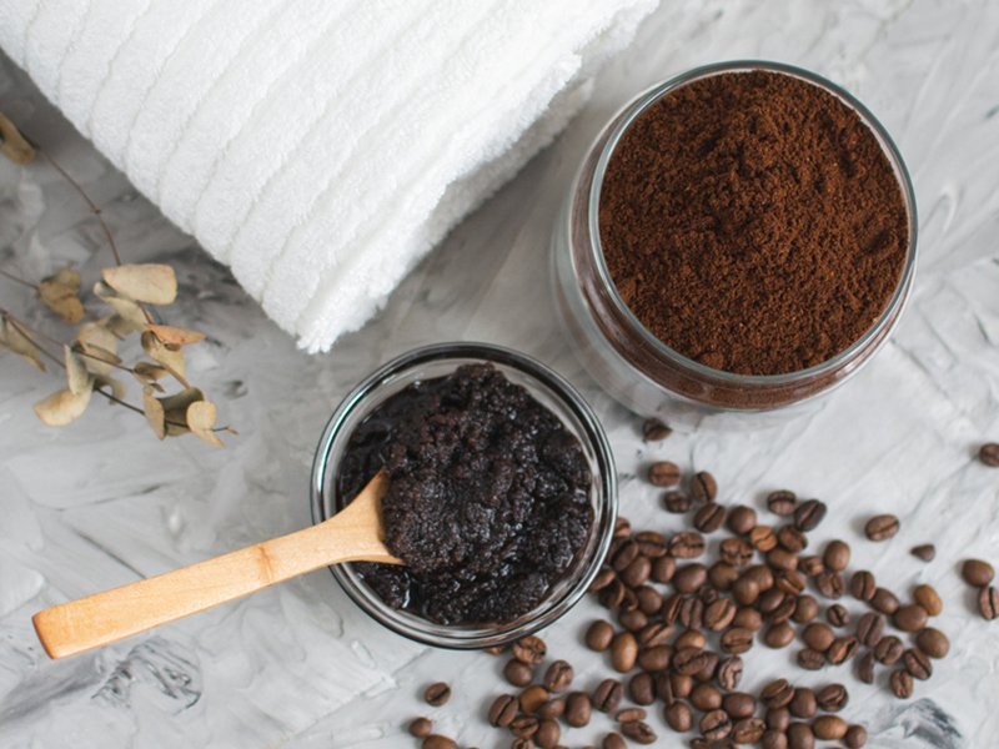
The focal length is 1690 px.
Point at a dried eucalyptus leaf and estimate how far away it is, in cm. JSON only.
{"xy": [144, 282], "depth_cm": 45.7}
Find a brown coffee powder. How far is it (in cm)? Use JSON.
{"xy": [752, 224], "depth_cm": 44.7}
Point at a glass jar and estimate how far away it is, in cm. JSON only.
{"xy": [654, 358], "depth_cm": 46.4}
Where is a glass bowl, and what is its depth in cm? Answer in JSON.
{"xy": [548, 398], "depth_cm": 51.0}
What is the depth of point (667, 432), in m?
0.525
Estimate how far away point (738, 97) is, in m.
0.463
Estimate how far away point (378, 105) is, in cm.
44.4
